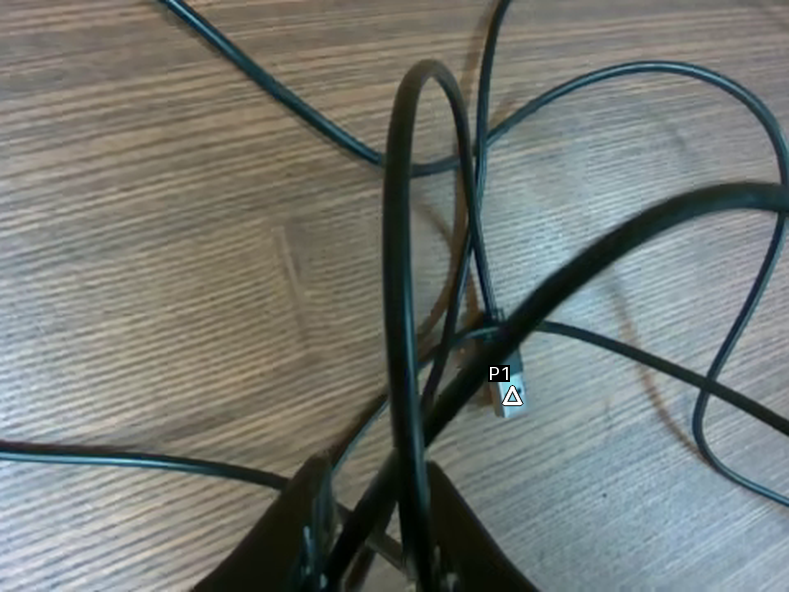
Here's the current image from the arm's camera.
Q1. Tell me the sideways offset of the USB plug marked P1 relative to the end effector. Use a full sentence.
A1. The lateral offset of the USB plug marked P1 from the gripper fingertips is 44 mm to the right.

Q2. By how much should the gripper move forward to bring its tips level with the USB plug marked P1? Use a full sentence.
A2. The approach-axis offset between the TCP and the USB plug marked P1 is 72 mm.

